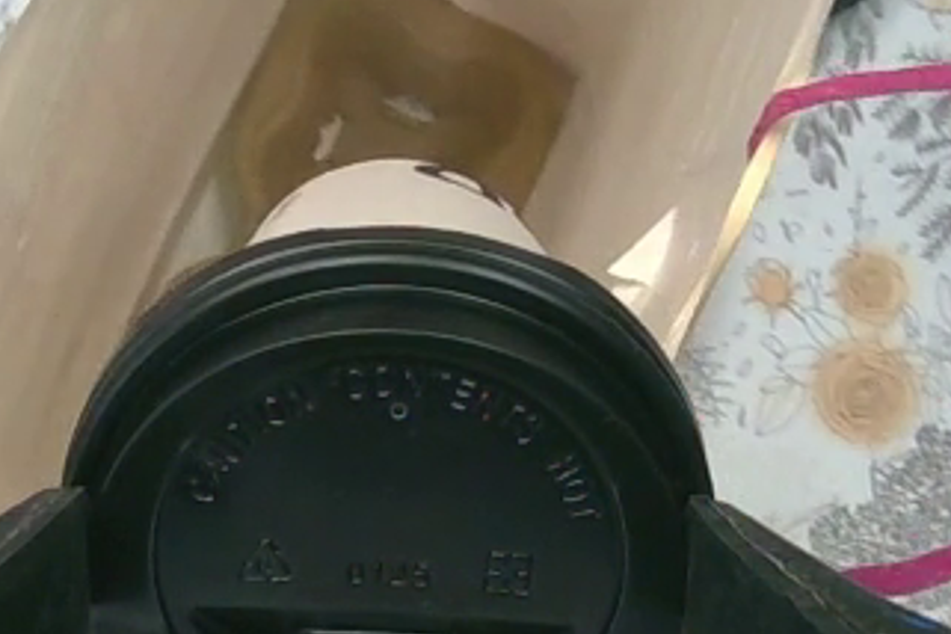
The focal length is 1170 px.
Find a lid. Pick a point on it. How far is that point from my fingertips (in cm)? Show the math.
Where the fingertips would meet: at (386, 525), depth ≈ 14.9 cm
Lid: at (392, 463), depth ≈ 14.1 cm
Forward = object depth − fingertip depth = 14.1 − 14.9 = -0.8 cm
Right of the fingertips ≈ 0.1 cm
Down from the fingertips ≈ -0.8 cm
Distance = √(forward² + right² + down²) = √((-0.8)² + 0.1² + (-0.8)²) = 1.1 cm
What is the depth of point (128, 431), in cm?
14.1
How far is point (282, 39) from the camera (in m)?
0.432
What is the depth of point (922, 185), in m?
0.458
